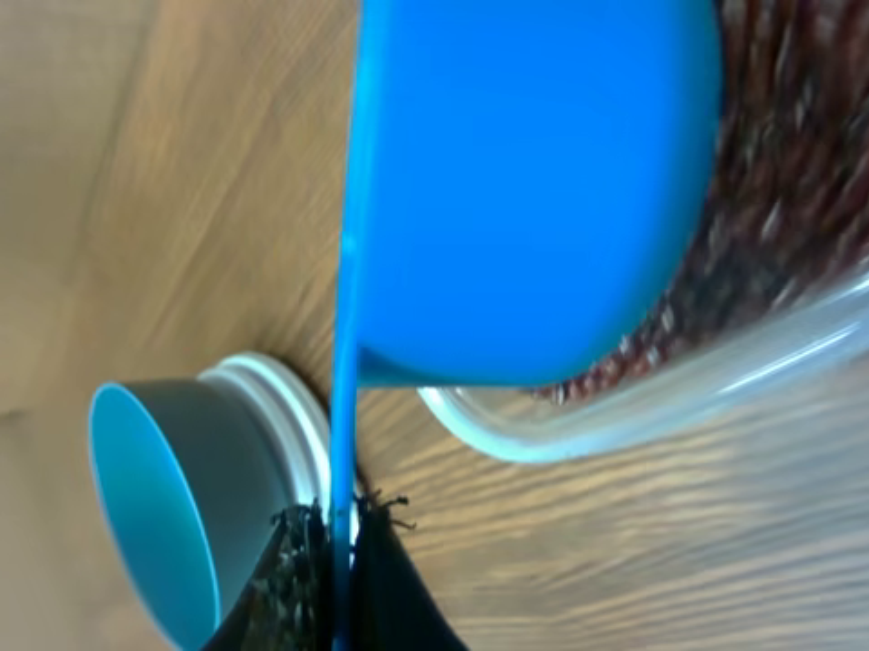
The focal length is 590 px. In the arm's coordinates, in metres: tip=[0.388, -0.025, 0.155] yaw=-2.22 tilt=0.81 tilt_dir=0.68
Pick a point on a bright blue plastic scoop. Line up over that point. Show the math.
Bright blue plastic scoop: at (534, 102)
Where the gripper would land: (615, 385)
Error right in the image ≈ 0.018 m (as if seen from straight overhead; perspective puts the point's pixel left of the landing spot)
Error up in the image ≈ 0.065 m
Image right, in the arm's axes = (cos(yaw), sin(yaw)) = (cos(-2.22), sin(-2.22)) = (-0.605, -0.797)
Image up, in the arm's axes = (-sin(yaw), cos(yaw)) = (0.797, -0.605)
Move = error right × image right + error up × image up = 0.018 × (-0.605, -0.797) + 0.065 × (0.797, -0.605) = (0.041, -0.054) m
Goal = tip + move = (0.388, -0.025) + (0.041, -0.054) = (0.429, -0.079) m
Distance to move = √(0.041² + (-0.054)²) = 0.068 m
Lined up to begin with (within 0.02 m)? 0.068 ≥ 0.02, so no
